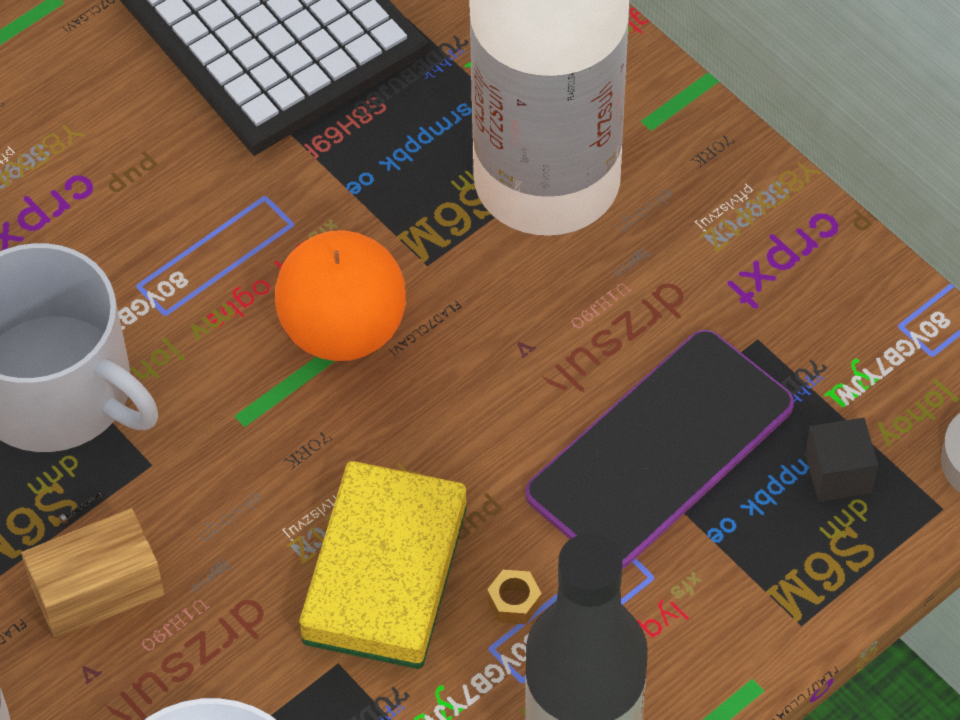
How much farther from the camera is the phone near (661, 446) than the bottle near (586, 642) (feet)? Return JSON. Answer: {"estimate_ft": 0.8}
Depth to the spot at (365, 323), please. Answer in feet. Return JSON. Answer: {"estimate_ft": 5.5}
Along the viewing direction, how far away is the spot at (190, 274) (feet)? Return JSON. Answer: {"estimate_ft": 5.8}
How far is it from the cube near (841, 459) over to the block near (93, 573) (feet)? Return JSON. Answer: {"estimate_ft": 1.4}
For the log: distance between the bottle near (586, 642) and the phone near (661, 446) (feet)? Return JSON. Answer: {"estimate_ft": 0.9}
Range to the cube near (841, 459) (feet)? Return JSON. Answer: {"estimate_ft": 5.4}
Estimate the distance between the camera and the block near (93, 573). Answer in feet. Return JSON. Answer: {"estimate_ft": 5.3}
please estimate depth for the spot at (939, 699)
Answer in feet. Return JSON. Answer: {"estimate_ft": 8.0}
